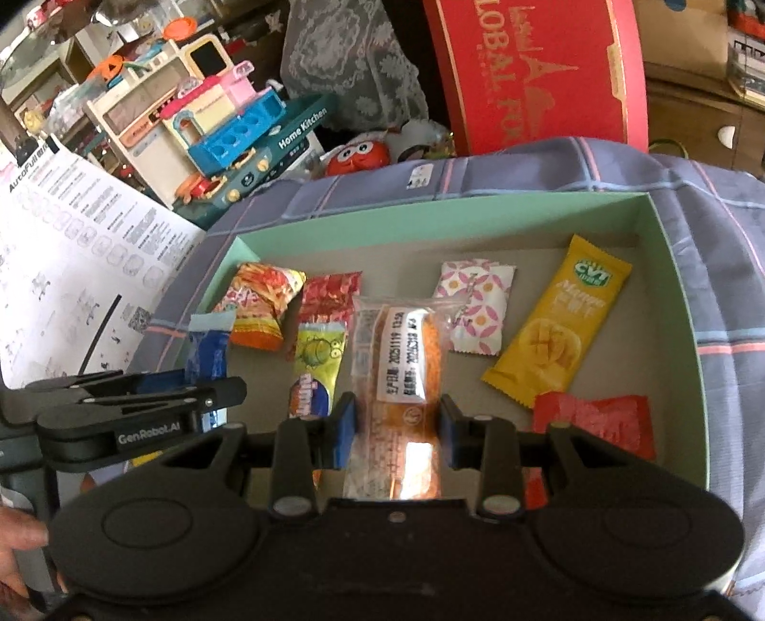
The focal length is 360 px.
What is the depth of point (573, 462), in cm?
6.6
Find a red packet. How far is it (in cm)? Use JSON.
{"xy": [620, 421], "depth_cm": 16.3}
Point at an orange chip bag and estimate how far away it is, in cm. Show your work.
Location: (261, 290)
Opposite edges: (241, 345), (270, 265)
Span in the image = sqrt((270 - 241)**2 + (345 - 265)**2) = 85 px
True span ~ 7.5 cm
Distance = focal length * true span / span in the image = 360 * 7.5 / 85 = 31.8 cm
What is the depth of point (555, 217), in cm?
24.1
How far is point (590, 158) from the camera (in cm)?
29.4
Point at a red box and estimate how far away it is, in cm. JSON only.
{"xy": [551, 68], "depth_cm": 40.3}
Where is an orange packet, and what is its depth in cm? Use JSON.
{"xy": [543, 358], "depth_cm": 20.7}
